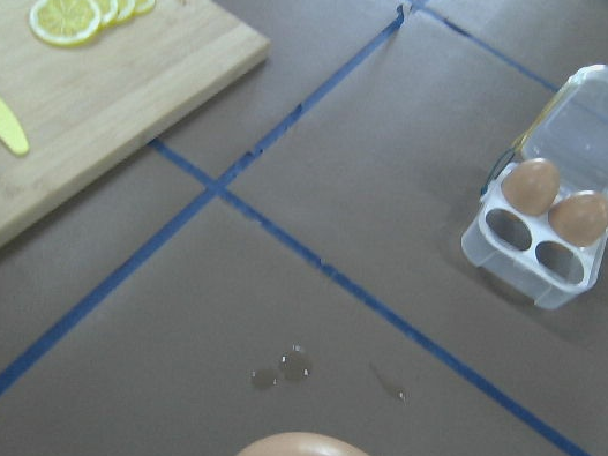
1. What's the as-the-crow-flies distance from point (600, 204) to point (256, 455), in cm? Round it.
Around 39cm.
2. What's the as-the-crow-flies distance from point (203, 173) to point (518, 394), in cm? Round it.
Around 29cm.
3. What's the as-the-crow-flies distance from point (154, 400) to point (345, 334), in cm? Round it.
Around 14cm.
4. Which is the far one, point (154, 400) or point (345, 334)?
Point (345, 334) is more distant.
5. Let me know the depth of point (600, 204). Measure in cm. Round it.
About 44cm from the camera.
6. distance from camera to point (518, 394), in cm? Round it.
I'd say 39cm.
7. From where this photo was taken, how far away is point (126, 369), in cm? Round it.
I'd say 32cm.
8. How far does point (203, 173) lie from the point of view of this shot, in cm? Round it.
Roughly 43cm.
